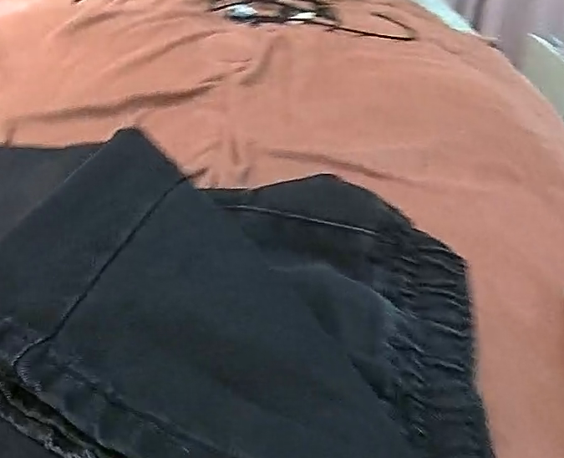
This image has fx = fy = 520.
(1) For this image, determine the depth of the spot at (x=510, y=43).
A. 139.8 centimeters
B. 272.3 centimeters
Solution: A. 139.8 centimeters
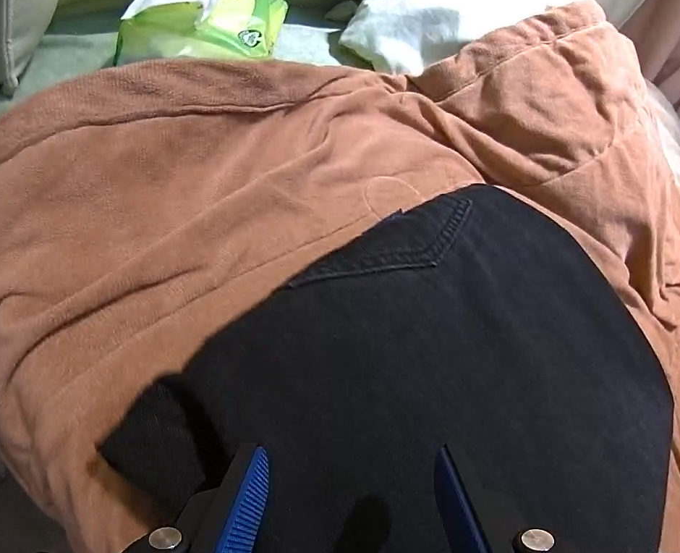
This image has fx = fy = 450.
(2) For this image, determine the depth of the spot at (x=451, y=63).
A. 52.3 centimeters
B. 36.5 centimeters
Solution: B. 36.5 centimeters
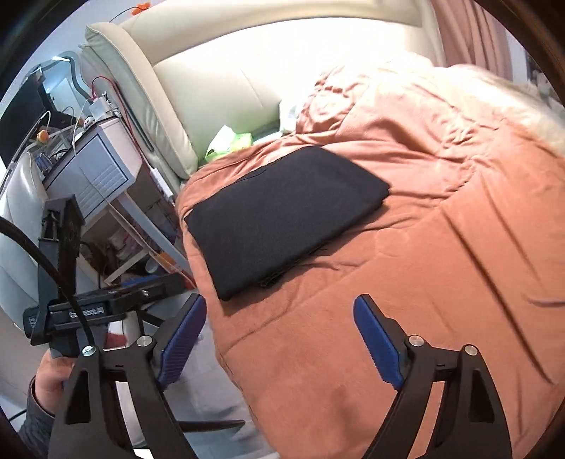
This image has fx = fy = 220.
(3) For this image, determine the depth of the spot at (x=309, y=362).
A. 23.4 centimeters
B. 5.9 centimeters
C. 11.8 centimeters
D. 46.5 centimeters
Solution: A. 23.4 centimeters
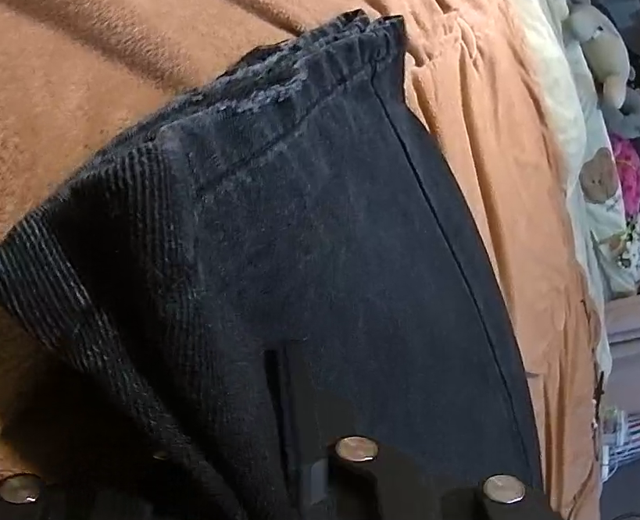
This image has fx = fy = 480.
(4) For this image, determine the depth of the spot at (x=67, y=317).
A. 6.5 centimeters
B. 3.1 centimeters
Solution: A. 6.5 centimeters
